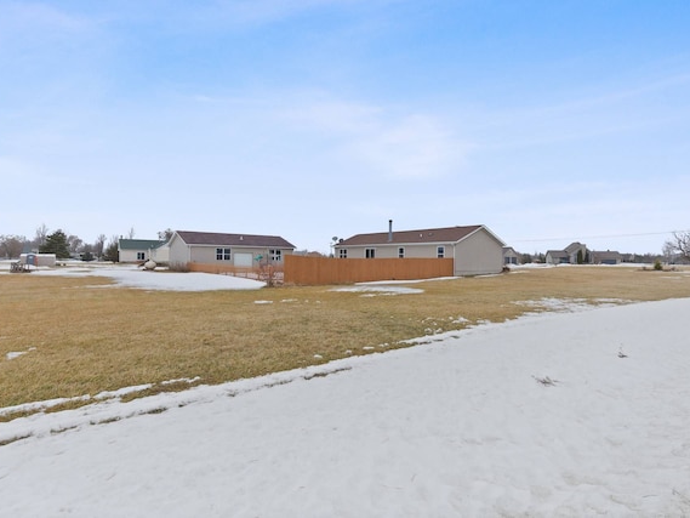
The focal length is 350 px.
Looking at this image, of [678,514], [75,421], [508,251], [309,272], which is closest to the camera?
[678,514]

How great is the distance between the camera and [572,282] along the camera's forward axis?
1030 inches

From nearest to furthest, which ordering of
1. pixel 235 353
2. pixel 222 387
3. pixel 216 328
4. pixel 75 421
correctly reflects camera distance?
1. pixel 75 421
2. pixel 222 387
3. pixel 235 353
4. pixel 216 328

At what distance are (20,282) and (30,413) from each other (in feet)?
81.2

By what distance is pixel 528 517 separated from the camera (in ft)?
7.78

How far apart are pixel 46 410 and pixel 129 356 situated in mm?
2070

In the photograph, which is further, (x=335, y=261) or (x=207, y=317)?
(x=335, y=261)

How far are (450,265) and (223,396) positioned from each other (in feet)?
90.3

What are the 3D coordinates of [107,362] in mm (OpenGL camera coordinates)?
(-3901, -1700, -5858)

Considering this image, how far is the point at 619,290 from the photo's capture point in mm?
19771

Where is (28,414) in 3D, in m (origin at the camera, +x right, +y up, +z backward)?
(-3.60, -1.77, -4.07)

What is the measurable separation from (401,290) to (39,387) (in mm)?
15161

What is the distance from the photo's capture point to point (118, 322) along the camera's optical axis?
9.08 meters

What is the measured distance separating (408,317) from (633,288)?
19524 millimetres

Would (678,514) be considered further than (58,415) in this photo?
No

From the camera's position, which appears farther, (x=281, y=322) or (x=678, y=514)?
(x=281, y=322)

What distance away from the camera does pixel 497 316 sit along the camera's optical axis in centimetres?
1057

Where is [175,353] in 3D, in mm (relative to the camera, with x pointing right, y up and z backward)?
(-3045, -1706, -6387)

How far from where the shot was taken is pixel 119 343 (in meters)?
6.95

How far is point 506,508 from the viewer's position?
248cm

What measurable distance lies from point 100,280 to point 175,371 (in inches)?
861

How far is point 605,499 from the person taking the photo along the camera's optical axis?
2553 mm

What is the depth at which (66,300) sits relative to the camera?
13.4m
